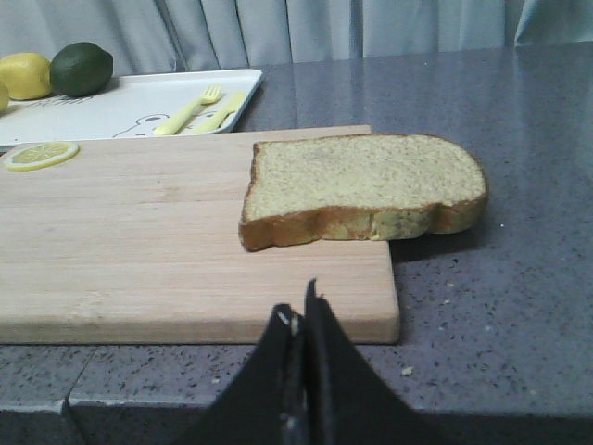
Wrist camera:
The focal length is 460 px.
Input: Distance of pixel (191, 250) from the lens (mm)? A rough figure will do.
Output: 253 mm
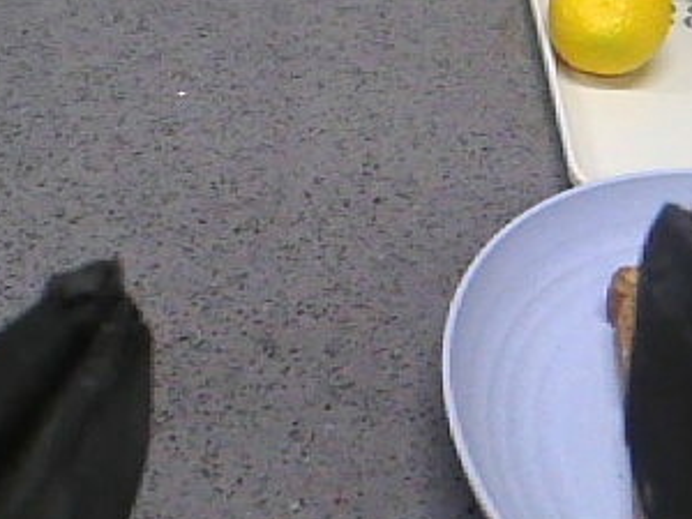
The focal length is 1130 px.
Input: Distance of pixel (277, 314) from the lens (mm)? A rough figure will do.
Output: 393 mm
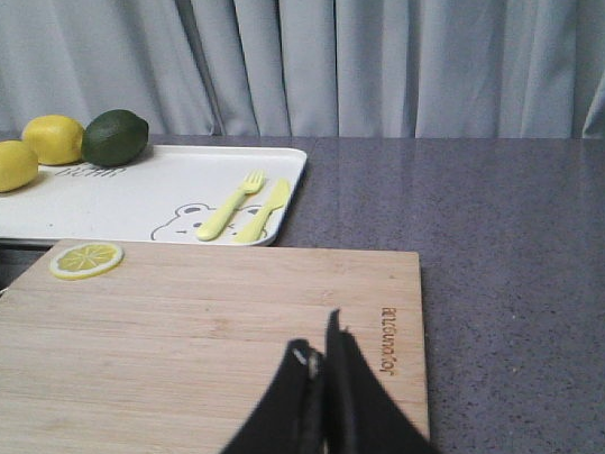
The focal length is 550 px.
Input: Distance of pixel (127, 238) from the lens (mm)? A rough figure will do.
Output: 547 mm
